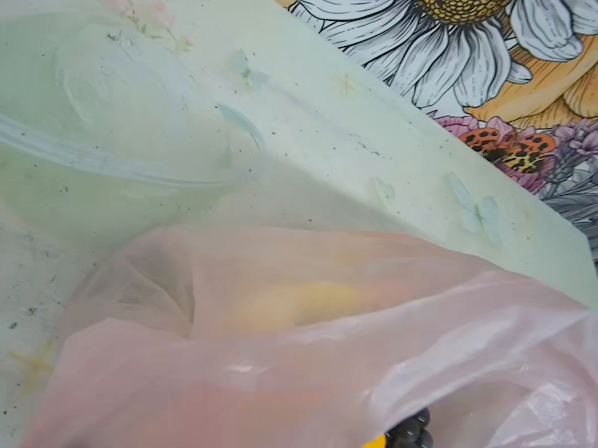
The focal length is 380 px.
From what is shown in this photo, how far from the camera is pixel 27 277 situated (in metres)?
0.206

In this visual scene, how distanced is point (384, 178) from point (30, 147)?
1.183ft

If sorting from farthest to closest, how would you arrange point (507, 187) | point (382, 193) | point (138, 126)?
point (507, 187) > point (382, 193) > point (138, 126)

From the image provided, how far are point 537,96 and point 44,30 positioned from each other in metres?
0.588

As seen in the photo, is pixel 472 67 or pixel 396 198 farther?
pixel 472 67

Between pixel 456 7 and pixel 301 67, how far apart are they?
0.610 feet

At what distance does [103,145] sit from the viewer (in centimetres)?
26.7

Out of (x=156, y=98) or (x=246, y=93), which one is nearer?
(x=156, y=98)

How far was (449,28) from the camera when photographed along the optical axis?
497mm

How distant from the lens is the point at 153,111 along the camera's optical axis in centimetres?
30.5

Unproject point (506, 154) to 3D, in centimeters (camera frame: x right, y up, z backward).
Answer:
(31.9, 9.9, -66.5)

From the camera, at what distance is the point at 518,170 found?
0.693m

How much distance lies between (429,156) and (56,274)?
47.4cm

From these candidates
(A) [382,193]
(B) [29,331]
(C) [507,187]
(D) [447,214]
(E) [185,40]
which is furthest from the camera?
(C) [507,187]

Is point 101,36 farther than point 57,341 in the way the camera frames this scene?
Yes

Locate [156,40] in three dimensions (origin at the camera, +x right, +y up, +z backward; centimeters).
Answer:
(-12.9, 15.2, -33.5)

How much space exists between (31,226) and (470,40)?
513mm

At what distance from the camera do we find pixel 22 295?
20.1 cm

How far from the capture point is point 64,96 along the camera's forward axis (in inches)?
10.33

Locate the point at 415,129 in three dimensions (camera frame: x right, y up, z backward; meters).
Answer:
(0.151, 0.117, -0.553)

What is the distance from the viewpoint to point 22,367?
0.188 meters

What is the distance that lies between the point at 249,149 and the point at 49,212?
7.06 inches

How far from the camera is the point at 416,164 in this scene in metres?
0.520
